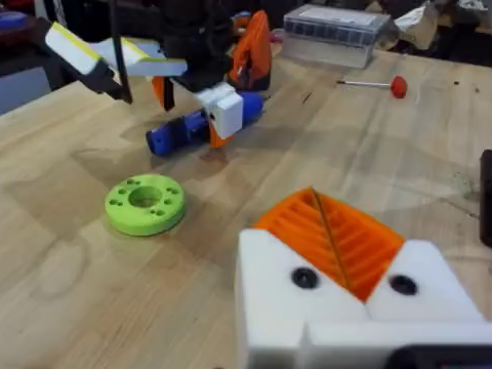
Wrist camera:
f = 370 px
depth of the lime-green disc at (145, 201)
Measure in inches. 17.3
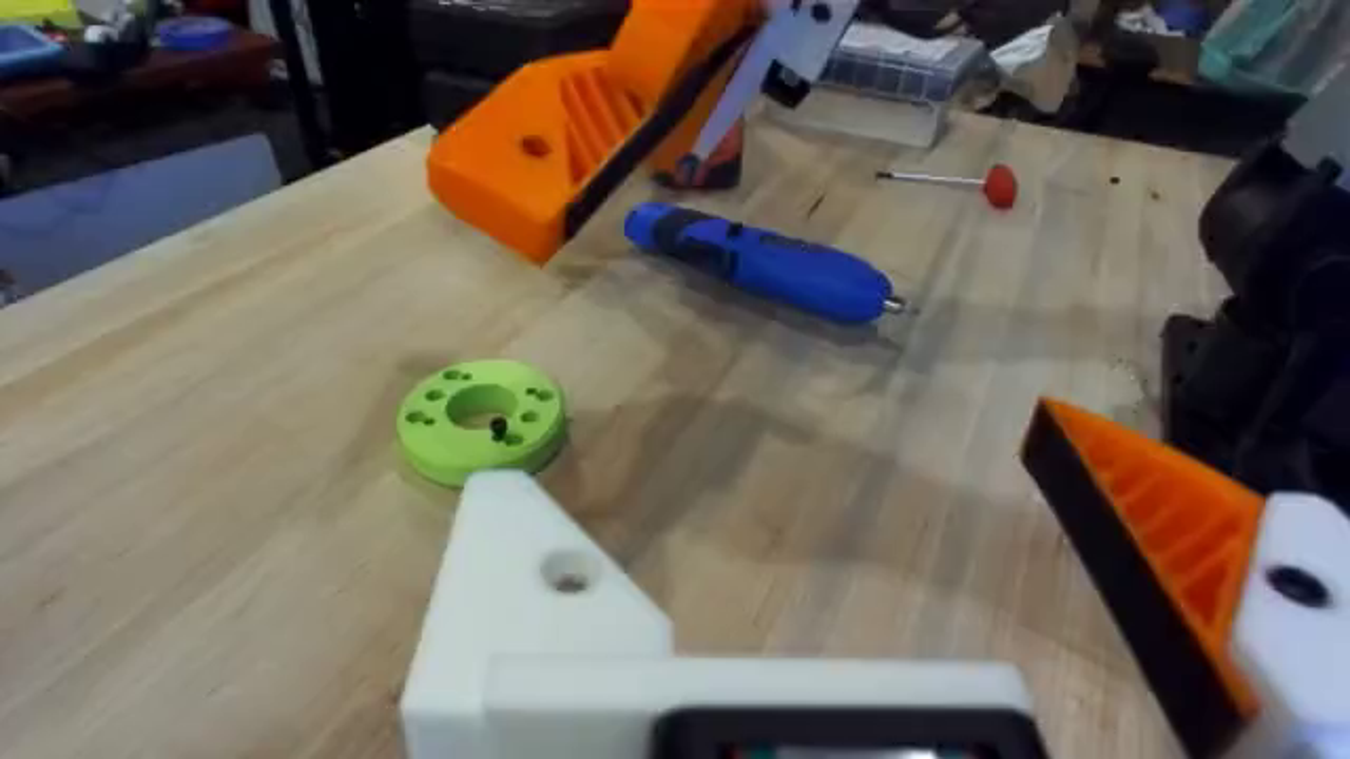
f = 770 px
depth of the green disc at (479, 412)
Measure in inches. 17.1
